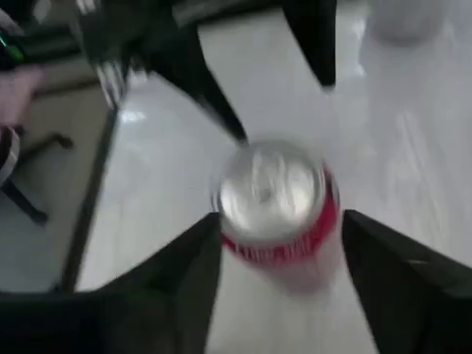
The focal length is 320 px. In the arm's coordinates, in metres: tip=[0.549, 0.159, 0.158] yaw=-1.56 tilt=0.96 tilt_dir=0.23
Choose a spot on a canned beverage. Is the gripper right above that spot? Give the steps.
Canned beverage: at (275, 197)
Spot straight below the gripper: (325, 311)
Gap right in the image ≈ -0.006 m
Gap up in the image ≈ 0.028 m
Image right, in the arm's axes = (cos(yaw), sin(yaw)) = (cos(-1.56), sin(-1.56)) = (0.011, -1.000)
Image up, in the arm's axes = (-sin(yaw), cos(yaw)) = (1.000, 0.011)
Move = gap right × image right + gap up × image up = -0.006 × (0.011, -1.000) + 0.028 × (1.000, 0.011) = (0.028, 0.006) m
New position = tip + move = (0.549, 0.159) + (0.028, 0.006) = (0.577, 0.165) m
Distance to move = √(0.028² + 0.006²) = 0.029 m
Lined up (within 0.02 m)? 0.029 ≥ 0.02, so no
